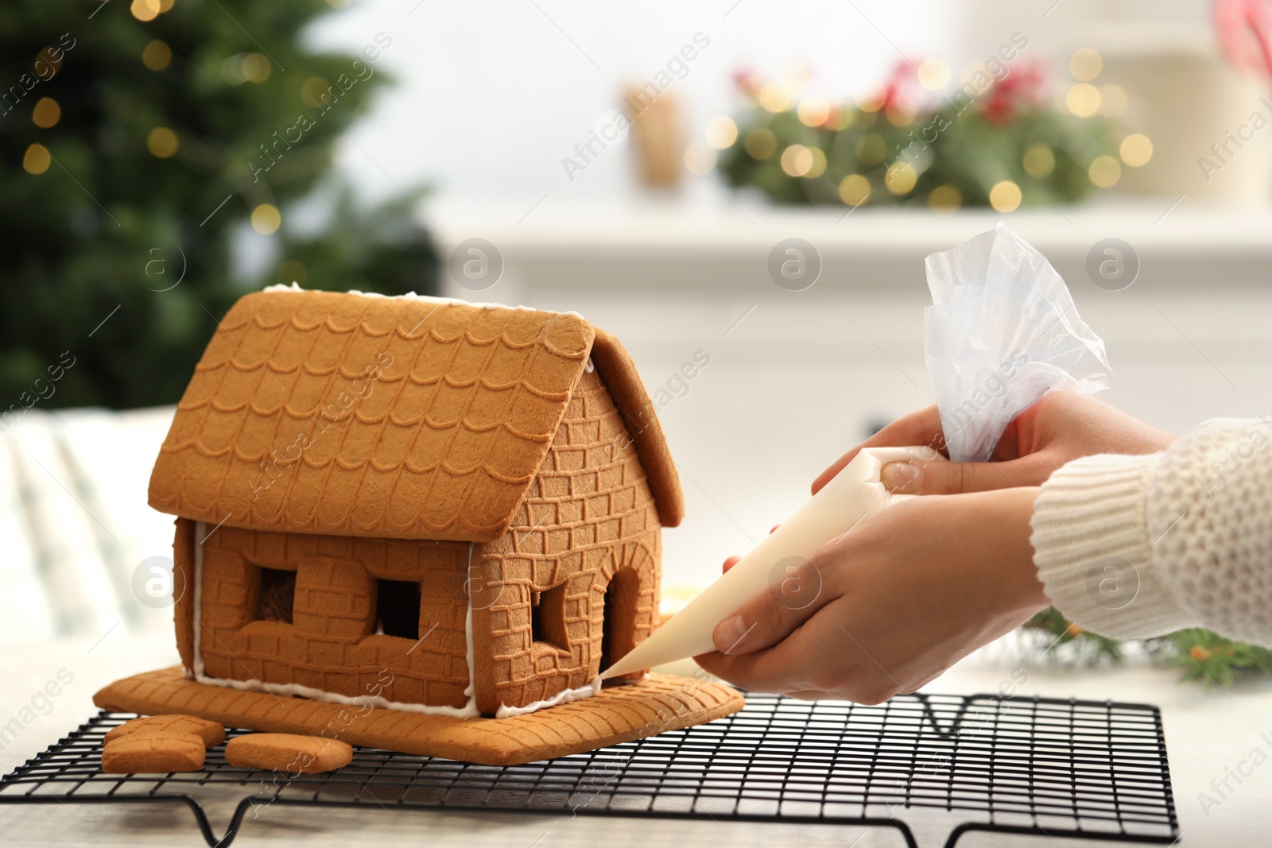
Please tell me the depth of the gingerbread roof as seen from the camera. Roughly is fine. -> About 66 cm.
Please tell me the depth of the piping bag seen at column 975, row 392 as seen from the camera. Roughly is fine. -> About 65 cm.
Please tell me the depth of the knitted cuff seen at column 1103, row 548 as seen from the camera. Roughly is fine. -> About 57 cm.
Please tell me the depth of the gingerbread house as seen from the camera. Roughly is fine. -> About 64 cm.
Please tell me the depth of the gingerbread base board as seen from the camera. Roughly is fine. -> About 63 cm.
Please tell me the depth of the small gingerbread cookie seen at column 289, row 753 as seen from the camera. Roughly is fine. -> About 62 cm.
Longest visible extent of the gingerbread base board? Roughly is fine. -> About 23 cm.
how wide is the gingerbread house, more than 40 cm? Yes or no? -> No.
